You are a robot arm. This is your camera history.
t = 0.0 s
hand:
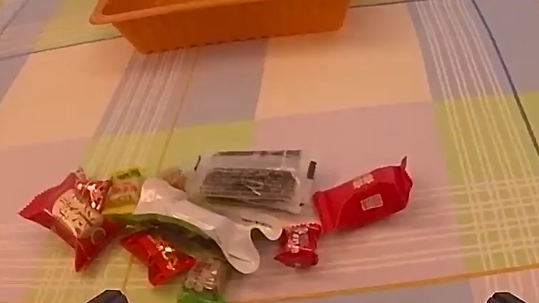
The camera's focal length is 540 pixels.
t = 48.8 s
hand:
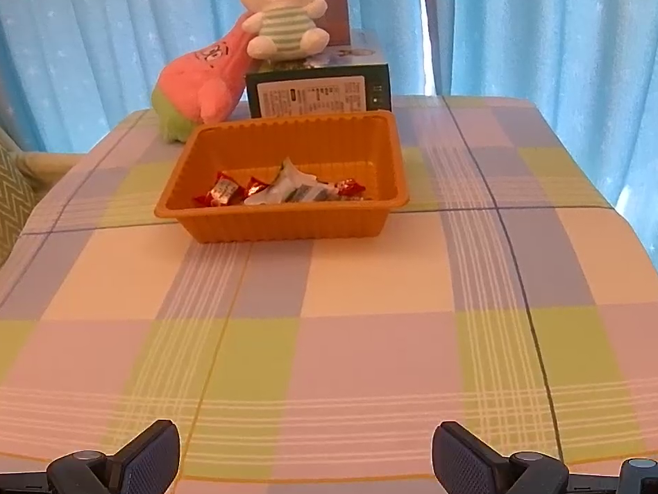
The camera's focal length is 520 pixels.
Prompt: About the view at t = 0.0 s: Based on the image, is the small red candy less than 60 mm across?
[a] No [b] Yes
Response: b

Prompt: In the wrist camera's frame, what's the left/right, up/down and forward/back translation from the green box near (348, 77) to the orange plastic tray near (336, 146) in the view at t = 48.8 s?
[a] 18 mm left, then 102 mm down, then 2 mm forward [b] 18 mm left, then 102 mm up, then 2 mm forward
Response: a

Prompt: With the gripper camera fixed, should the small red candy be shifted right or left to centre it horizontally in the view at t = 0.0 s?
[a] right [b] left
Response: b

